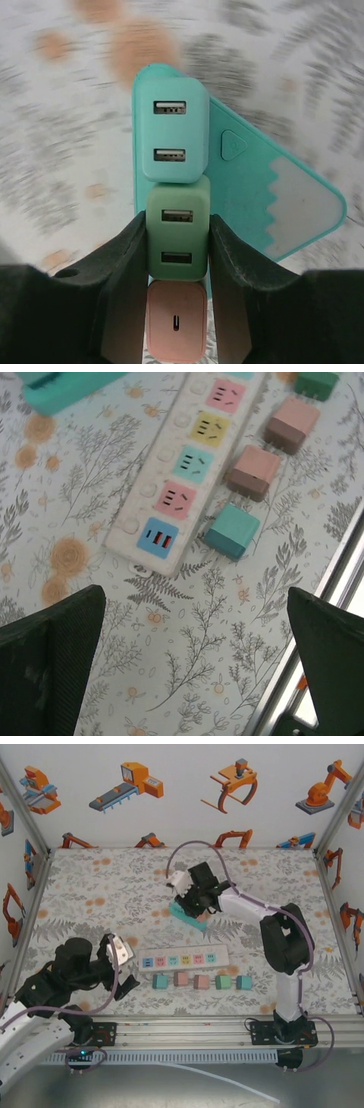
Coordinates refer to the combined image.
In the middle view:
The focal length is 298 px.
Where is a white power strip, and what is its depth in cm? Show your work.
Position in the image: (180, 477)
Opposite edges: (153, 444), (220, 477)
Size in pixels = √((220 - 153)² + (477 - 444)²) = 75 px
True size ≈ 8.0 cm
Depth = focal length · true size / size in pixels = 298 · 8.0 / 75 = 31.8 cm
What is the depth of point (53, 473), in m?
0.358
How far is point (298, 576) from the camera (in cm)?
30.5
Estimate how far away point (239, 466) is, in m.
0.303
